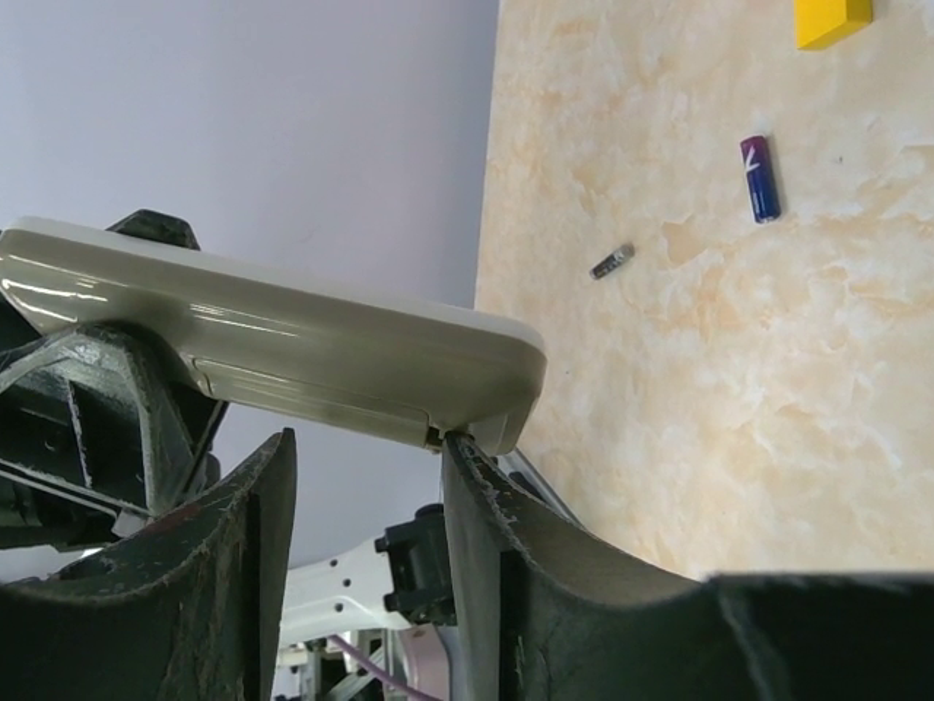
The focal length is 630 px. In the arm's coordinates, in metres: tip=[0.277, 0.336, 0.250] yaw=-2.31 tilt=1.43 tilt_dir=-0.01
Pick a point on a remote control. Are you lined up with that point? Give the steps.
Remote control: pixel (263, 342)
Where the gripper would land, going straight down: (385, 441)
Gap right in the image ≈ 0.003 m
Gap up in the image ≈ 0.023 m
Image right, in the arm's axes = (cos(yaw), sin(yaw)) = (cos(-2.31), sin(-2.31)) = (-0.674, -0.739)
Image up, in the arm's axes = (-sin(yaw), cos(yaw)) = (0.739, -0.674)
Move = gap right × image right + gap up × image up = 0.003 × (-0.674, -0.739) + 0.023 × (0.739, -0.674) = (0.015, -0.018) m
New position = tip + move = (0.277, 0.336) + (0.015, -0.018) = (0.292, 0.318) m
Length of the move = √(0.015² + (-0.018)²) = 0.023 m
Lined up (within 0.02 m)? 0.023 ≥ 0.02, so no
